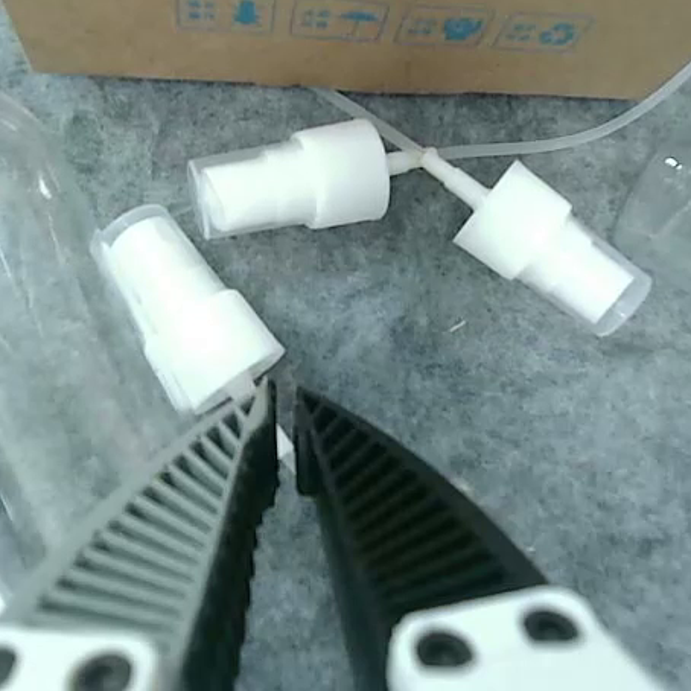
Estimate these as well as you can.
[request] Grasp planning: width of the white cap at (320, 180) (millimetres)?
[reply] 16 millimeters.
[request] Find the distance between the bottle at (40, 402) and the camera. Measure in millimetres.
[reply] 138 millimeters.
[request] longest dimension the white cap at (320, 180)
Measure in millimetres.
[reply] 42 millimeters.
